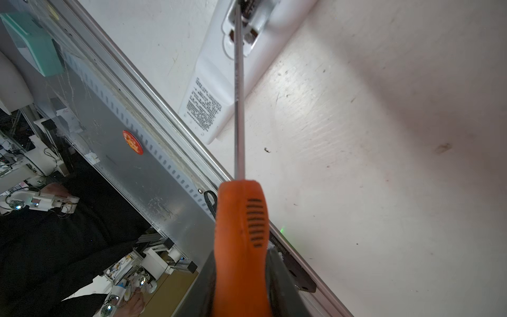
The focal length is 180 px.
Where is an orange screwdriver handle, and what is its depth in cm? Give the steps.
Pixel: (242, 227)
Edges: (214, 248), (266, 248)
Span in pixels = 266 - 214 = 52 px
Actual span ~ 1.8 cm
Distance from the camera = focal length * actual span / span in pixels = 180 * 1.8 / 52 = 6.2 cm
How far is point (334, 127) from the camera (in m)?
0.134
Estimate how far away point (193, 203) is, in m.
0.342
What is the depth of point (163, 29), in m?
0.165
